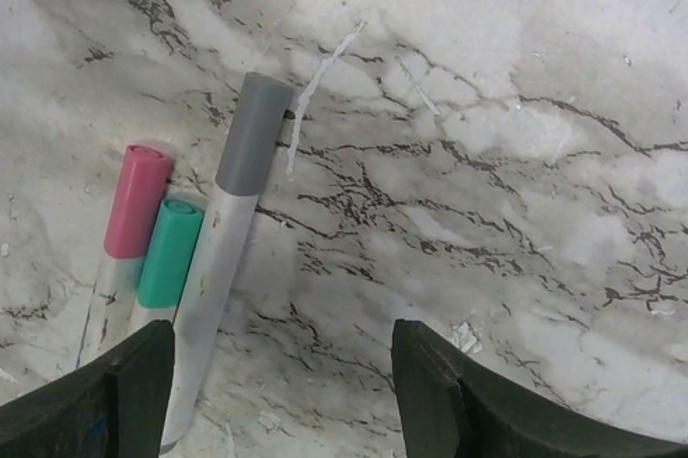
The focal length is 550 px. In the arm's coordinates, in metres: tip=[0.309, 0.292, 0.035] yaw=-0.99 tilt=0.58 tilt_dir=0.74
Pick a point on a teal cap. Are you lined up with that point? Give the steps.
Teal cap: at (180, 219)
Going straight down, the gripper lands at: (290, 305)
Offset right in the image ≈ -0.030 m
Offset up in the image ≈ 0.028 m
Image right, in the arm's axes = (cos(yaw), sin(yaw)) = (cos(-0.99), sin(-0.99)) = (0.549, -0.836)
Image up, in the arm's axes = (-sin(yaw), cos(yaw)) = (0.836, 0.549)
Move = offset right × image right + offset up × image up = -0.030 × (0.549, -0.836) + 0.028 × (0.836, 0.549) = (0.007, 0.040) m
Target = tip + move = (0.309, 0.292) + (0.007, 0.040) = (0.316, 0.332) m
Distance to move = √(0.007² + 0.040²) = 0.041 m
Lined up (within 0.02 m)? 0.041 ≥ 0.02, so no
